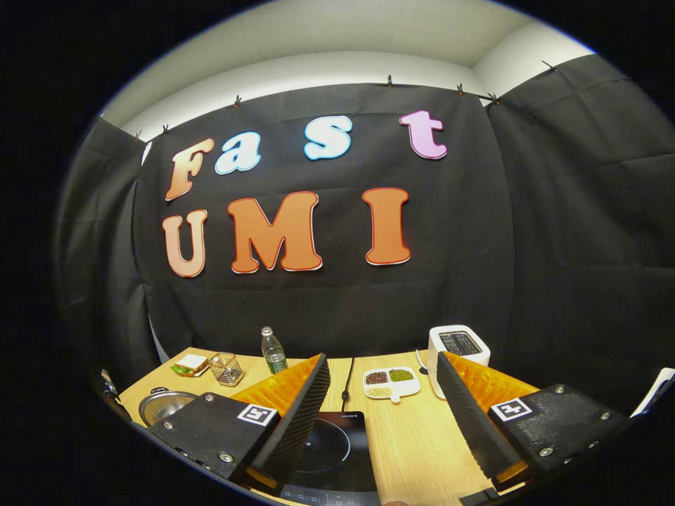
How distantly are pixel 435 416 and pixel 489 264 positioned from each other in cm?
68.9

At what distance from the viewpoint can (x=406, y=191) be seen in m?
0.797

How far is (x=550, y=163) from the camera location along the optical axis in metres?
0.511

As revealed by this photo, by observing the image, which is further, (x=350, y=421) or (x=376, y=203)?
(x=376, y=203)

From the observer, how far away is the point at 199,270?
82.4 centimetres

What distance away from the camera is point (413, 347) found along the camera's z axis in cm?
81.0

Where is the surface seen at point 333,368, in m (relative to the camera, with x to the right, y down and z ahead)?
(-0.030, 0.452, 0.686)

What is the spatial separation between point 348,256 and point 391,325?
0.345m

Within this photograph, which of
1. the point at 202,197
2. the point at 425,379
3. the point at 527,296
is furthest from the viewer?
the point at 202,197

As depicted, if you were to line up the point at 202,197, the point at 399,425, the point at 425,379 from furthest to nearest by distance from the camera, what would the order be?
the point at 202,197 > the point at 425,379 > the point at 399,425

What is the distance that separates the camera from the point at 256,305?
82.7cm

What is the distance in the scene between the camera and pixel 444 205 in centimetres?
78.7

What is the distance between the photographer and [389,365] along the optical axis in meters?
0.651

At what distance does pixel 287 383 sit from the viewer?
0.107 m

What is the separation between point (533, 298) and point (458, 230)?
0.457m

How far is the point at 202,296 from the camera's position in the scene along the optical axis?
0.827 metres

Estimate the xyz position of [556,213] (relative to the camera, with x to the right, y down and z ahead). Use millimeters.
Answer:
(798, -183, 521)

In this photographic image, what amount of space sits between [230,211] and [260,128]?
44.4 centimetres

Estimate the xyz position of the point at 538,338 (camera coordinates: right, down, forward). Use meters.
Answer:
(0.770, 0.389, 0.552)

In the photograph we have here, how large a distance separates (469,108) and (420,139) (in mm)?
426

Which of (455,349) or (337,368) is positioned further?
(337,368)

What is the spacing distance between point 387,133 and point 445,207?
0.431 m

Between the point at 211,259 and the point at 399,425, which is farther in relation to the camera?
the point at 211,259
